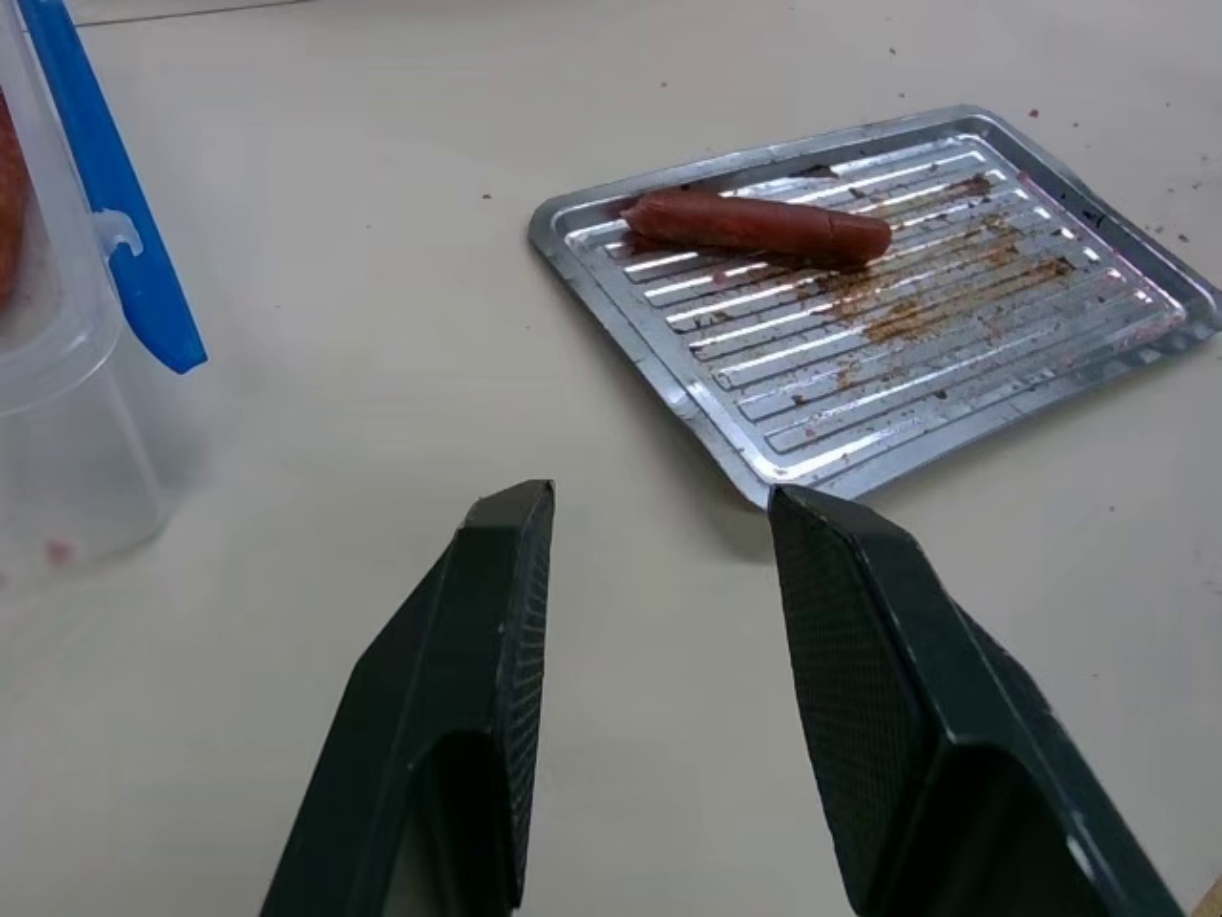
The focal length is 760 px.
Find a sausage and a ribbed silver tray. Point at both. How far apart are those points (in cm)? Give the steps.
Sausage: at (680, 218), depth ≈ 24.1 cm
Ribbed silver tray: at (1016, 295), depth ≈ 26.1 cm
Gap in the image plane ≈ 12.1 cm
Depth gap = 26.1 - 24.1 = 2.0 cm
Distance = √(gap in the image plane² + depth gap²) = √(12.1² + 2.0²) = 12.3 cm
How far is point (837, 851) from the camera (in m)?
0.075
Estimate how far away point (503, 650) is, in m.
0.064
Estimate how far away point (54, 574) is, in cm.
15.7
